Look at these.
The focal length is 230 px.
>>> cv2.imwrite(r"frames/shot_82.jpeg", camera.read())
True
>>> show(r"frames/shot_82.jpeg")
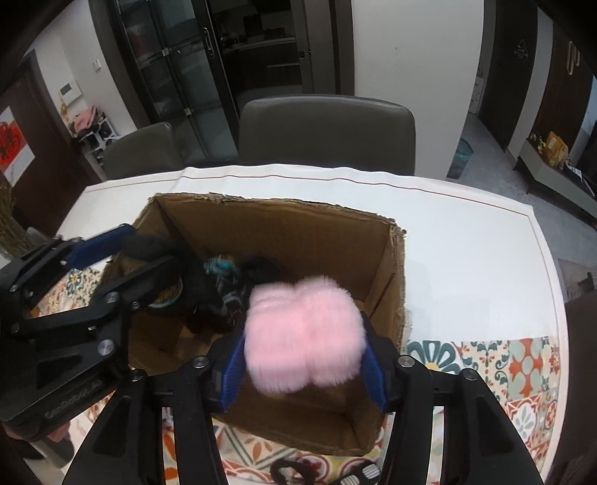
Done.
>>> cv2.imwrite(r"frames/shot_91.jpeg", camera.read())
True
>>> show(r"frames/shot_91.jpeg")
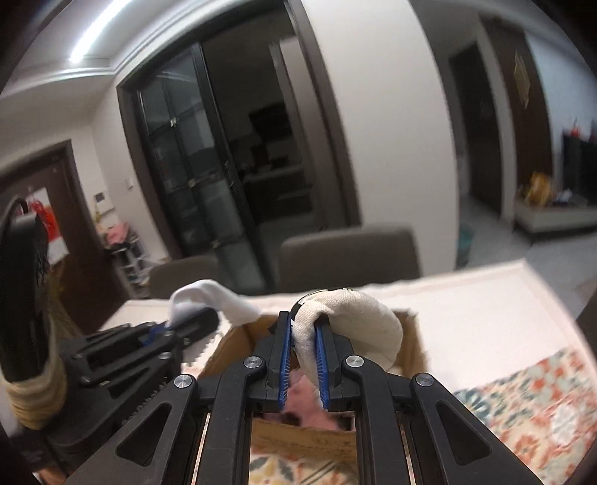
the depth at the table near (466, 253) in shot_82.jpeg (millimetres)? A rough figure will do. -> Roughly 289 mm from the viewpoint.
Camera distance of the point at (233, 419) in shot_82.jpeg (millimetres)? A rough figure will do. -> The depth is 95 mm.
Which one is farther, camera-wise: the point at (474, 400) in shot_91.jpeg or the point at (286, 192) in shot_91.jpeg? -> The point at (286, 192) in shot_91.jpeg is the more distant one.
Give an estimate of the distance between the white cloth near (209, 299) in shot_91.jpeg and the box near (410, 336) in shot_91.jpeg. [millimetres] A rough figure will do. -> I get 202 mm.
